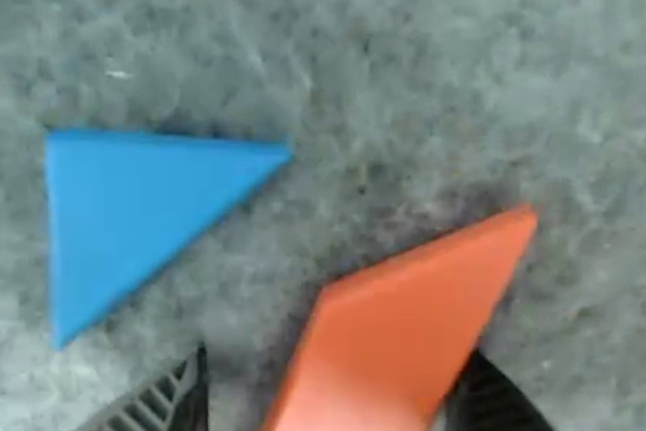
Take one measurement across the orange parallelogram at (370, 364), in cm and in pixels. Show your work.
Real size ≈ 2.5 cm
Edges: (305, 329), (441, 403)
Size in the image = √((441 - 305)² + (403 - 329)²) = 155 px
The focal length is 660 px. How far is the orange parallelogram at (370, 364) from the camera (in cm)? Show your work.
Distance from the camera = focal length · real size / size in the image = 660 · 2.5 / 155 = 10.6 cm
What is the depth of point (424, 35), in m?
0.09
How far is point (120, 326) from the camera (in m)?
0.11
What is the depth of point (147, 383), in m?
0.10
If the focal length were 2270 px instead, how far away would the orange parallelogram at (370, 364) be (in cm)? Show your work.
Distance from the camera = focal length · real size / size in the image = 2270 · 2.5 / 155 = 36.6 cm
